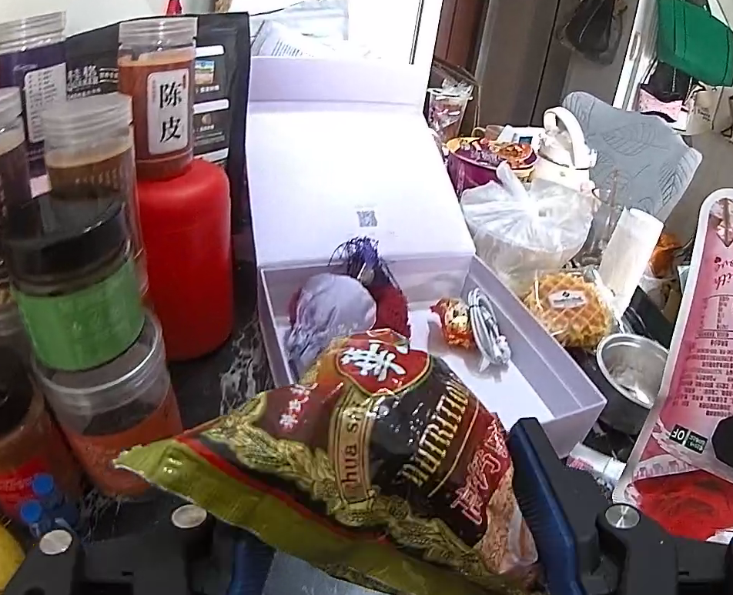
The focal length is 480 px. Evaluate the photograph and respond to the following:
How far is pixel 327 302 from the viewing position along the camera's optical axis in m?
0.36

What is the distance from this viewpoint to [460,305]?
0.44m

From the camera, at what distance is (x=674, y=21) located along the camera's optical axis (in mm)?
1377

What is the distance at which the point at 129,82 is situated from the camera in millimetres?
273

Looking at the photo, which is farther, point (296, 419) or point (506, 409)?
point (506, 409)

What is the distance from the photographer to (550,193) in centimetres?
50.6

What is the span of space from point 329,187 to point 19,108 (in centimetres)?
31.7

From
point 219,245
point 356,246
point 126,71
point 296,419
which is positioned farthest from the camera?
point 356,246

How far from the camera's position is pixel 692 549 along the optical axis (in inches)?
2.50

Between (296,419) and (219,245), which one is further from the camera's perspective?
(219,245)

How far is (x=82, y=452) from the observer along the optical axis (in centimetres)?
23.8

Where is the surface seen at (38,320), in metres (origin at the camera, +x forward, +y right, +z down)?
(0.193, -0.163, 0.011)

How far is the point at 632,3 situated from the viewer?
157.0 centimetres

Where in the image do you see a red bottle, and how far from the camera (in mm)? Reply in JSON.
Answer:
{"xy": [188, 251], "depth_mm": 335}

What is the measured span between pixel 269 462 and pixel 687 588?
3.01 inches

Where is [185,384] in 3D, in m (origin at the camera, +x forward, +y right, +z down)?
(0.368, -0.151, 0.071)

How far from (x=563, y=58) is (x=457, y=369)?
2.97 metres

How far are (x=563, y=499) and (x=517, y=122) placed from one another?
11.700 feet
